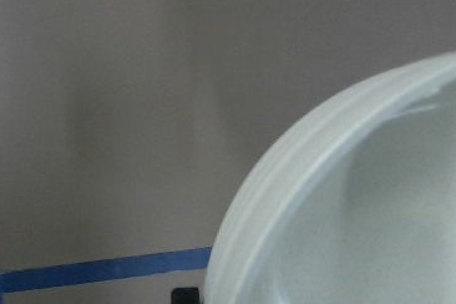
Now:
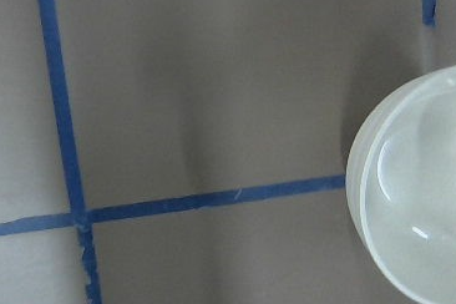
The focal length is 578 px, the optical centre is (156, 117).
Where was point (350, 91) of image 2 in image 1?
hidden
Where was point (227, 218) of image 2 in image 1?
hidden
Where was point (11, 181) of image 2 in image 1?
out of view
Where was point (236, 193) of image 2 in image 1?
hidden
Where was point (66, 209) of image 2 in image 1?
out of view
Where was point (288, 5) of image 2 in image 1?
out of view
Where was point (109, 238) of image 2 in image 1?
out of view
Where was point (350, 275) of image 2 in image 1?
out of view
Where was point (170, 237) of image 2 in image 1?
out of view
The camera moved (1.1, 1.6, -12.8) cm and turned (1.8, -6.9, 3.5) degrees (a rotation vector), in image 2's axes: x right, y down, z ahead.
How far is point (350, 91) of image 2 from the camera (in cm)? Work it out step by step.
Match in image 1: hidden, so can't triangulate
Depth by eye ~ 37.9 cm
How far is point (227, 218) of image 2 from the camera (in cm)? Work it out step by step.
Match in image 1: hidden, so can't triangulate
Depth by eye ~ 38.4 cm
